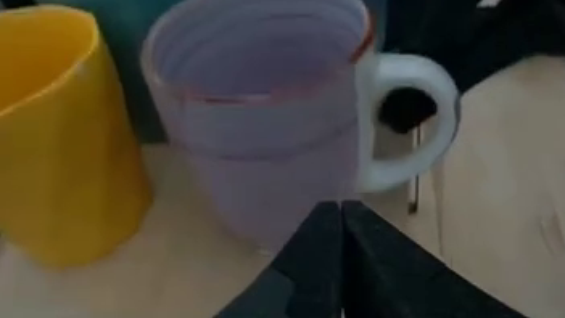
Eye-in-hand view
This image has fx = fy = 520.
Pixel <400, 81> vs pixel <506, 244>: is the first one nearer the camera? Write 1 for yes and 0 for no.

1

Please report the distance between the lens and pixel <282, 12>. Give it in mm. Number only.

211

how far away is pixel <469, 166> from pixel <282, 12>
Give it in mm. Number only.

299

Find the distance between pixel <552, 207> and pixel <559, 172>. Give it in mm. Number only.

41

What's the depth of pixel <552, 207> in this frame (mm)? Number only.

408

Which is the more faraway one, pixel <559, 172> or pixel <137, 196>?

pixel <559, 172>

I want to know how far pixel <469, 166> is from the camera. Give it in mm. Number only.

452

